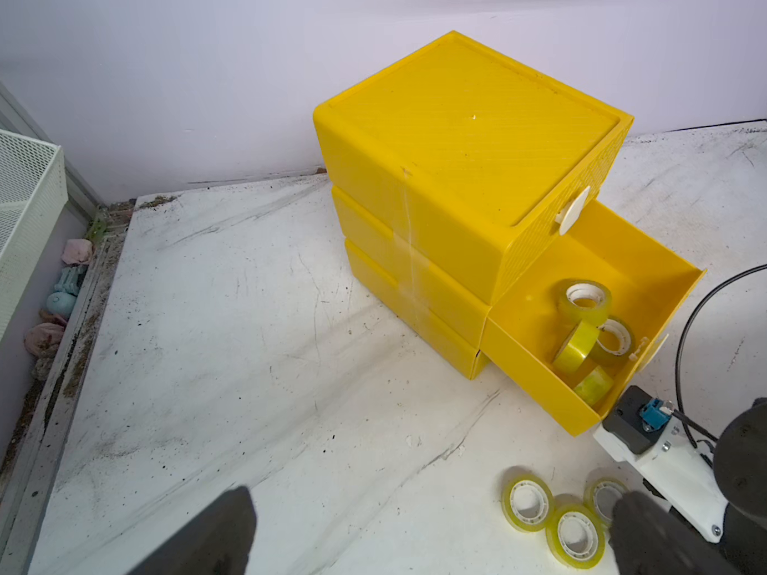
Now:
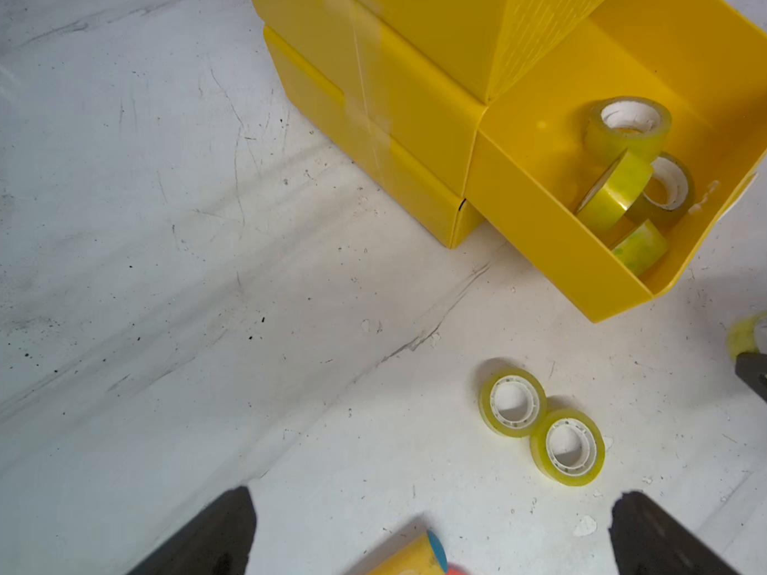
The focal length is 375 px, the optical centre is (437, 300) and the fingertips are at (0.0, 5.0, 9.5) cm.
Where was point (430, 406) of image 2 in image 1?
[460, 505]
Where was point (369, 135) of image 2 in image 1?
[413, 306]
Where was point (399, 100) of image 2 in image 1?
[437, 294]
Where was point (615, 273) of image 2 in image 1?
[577, 404]
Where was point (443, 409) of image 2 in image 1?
[470, 508]
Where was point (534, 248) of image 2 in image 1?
[527, 385]
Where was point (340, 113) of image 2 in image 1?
[394, 291]
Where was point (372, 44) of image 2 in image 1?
[422, 267]
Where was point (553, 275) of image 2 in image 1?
[542, 403]
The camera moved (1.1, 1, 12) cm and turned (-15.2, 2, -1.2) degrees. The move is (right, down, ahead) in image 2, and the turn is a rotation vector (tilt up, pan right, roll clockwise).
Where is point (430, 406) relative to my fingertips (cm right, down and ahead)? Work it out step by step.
In image 1: (460, 505)
Lens distortion: small, but non-square pixels can throw off triangulation
Estimated depth ≈ 28.1 cm
Right of the camera ≈ -0.5 cm
Down from the camera ≈ 7.5 cm
Offset = (right, down, depth) - fingertips = (-0.5, 7.5, 28.1) - (0.0, 5.0, 9.5) = (-0.5, 2.5, 18.6) cm
Would closing now pinch that exact spot? no
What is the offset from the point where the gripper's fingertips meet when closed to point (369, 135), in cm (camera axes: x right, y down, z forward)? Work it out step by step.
In image 1: (413, 306)
Lens distortion: small, but non-square pixels can throw off triangulation
Estimated depth ≈ 27.0 cm
Right of the camera ≈ -4.9 cm
Down from the camera ≈ -11.1 cm
Offset = (right, down, depth) - fingertips = (-4.9, -11.1, 27.0) - (0.0, 5.0, 9.5) = (-4.9, -16.1, 17.5) cm
Would closing now pinch that exact spot? no
